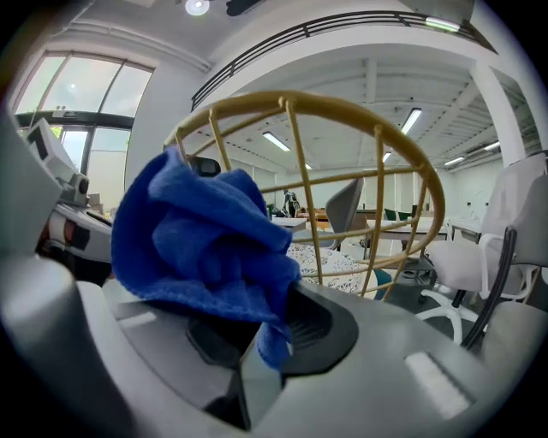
What's the distance to pixel column 357, row 199 from the camera position? [meters] Digits only.
0.65

Pixel column 357, row 199 from pixel column 362, row 224, distance? [meters] Digits only.
2.95

Give me the depth of pixel column 290, row 139. [meters] Digits only.
3.37

Measured from the camera, is pixel column 304, row 144 farther than pixel column 338, row 279? (Y/N)
Y

What's the length of the vector from pixel column 304, row 144 to pixel column 290, row 139? [meters] Digits only.
0.58

Pixel column 362, row 224 and pixel column 233, row 157: which is further from the camera?
pixel column 233, row 157

Pixel column 313, row 136 — depth? [meters] Digits only.
3.18

